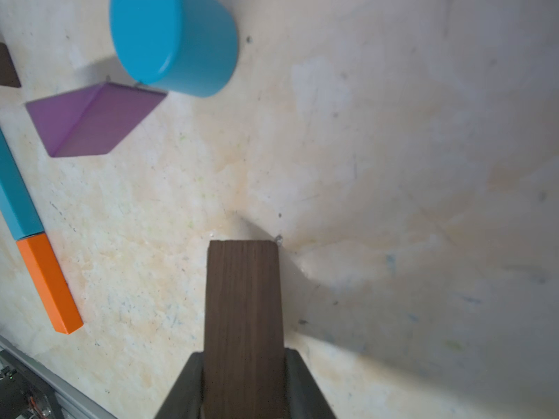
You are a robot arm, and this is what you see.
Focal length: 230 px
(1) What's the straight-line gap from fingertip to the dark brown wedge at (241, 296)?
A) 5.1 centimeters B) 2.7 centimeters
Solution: B)
